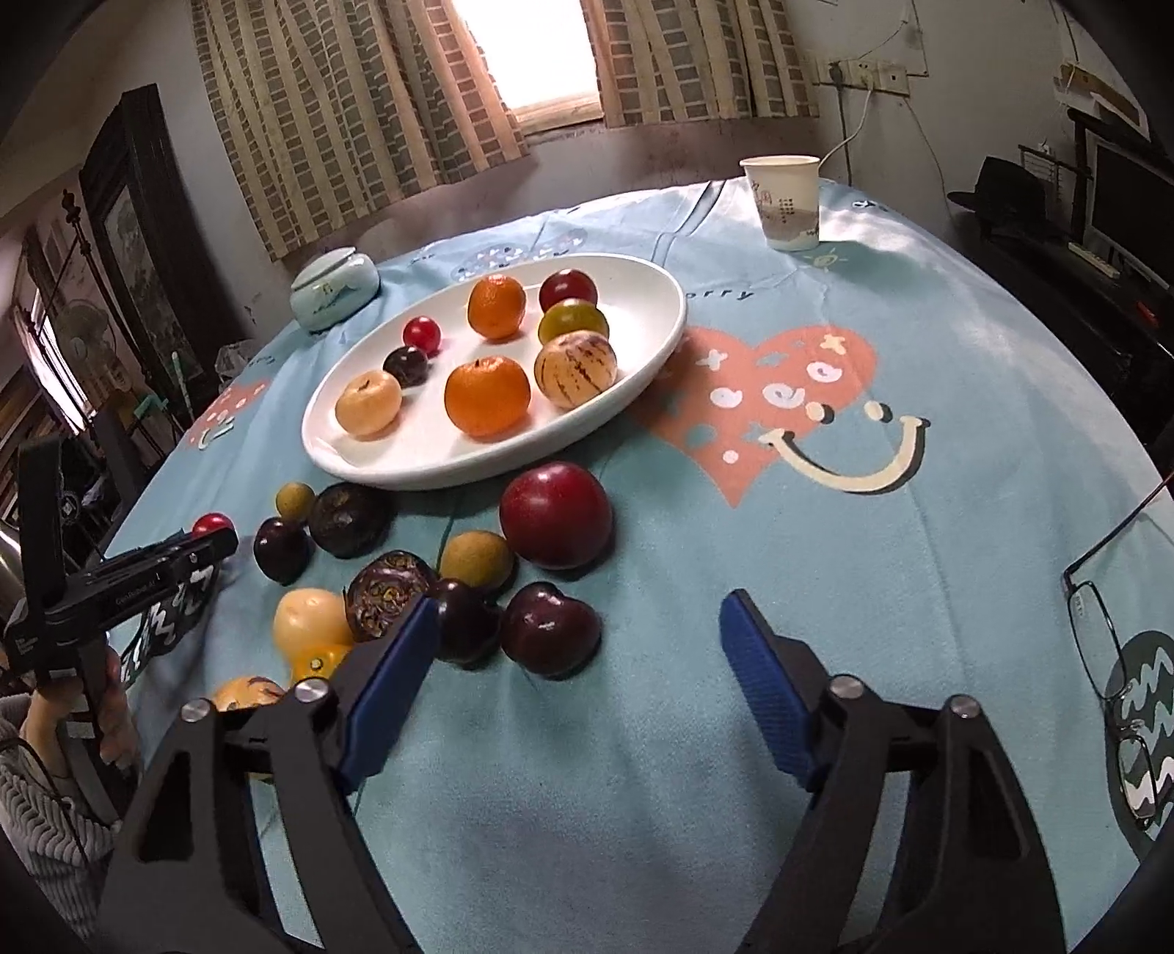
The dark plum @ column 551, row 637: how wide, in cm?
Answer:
3.2 cm
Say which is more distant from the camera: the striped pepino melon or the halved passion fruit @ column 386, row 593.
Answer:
the striped pepino melon
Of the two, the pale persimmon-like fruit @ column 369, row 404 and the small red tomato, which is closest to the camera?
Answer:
the pale persimmon-like fruit
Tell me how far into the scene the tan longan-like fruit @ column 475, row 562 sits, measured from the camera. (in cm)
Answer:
16.2 cm
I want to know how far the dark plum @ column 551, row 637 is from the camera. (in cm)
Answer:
13.4 cm
